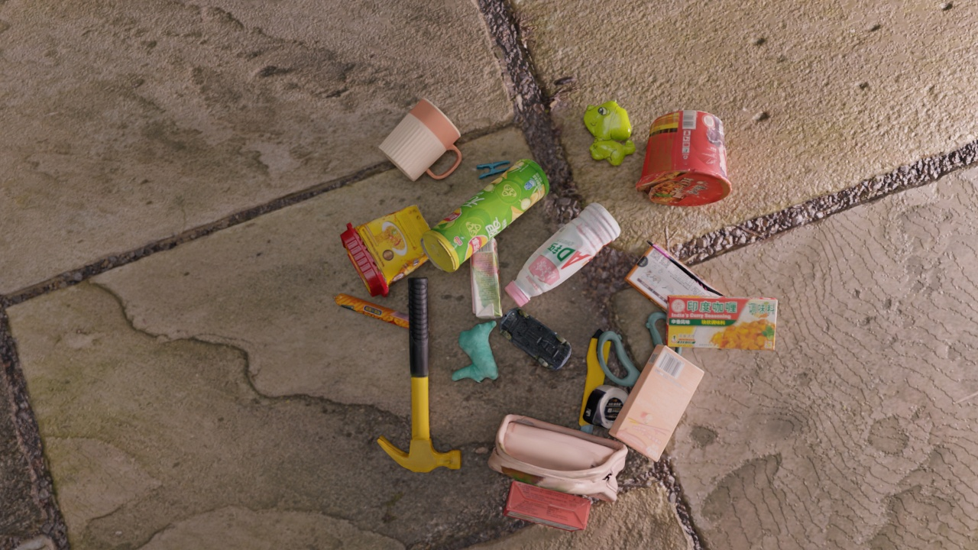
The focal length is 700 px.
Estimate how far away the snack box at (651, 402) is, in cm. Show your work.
Edges: (682, 356), (631, 448)
True size ~ 15.9 cm
Size in the image = sqrt((682 - 631)**2 + (448 - 356)**2) = 105 px
Distance from the camera = focal length * true size / size in the image = 700 * 15.9 / 105 = 106.0 cm
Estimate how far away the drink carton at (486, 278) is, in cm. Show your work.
Edges: (490, 239), (496, 318)
True size ~ 12.3 cm
Size in the image = sqrt((496 - 490)**2 + (318 - 239)**2) = 79 px
Distance from the camera = focal length * true size / size in the image = 700 * 12.3 / 79 = 109.0 cm
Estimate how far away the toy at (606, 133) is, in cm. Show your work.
Edges: (604, 102), (617, 166)
True size ~ 10.4 cm
Size in the image = sqrt((617 - 604)**2 + (166 - 102)**2) = 65 px
Distance from the camera = focal length * true size / size in the image = 700 * 10.4 / 65 = 112.0 cm
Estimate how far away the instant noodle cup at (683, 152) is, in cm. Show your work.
Edges: (683, 109), (683, 206)
True size ~ 14.7 cm
Size in the image = 206 - 109 = 97 px
Distance from the camera = focal length * true size / size in the image = 700 * 14.7 / 97 = 106.1 cm
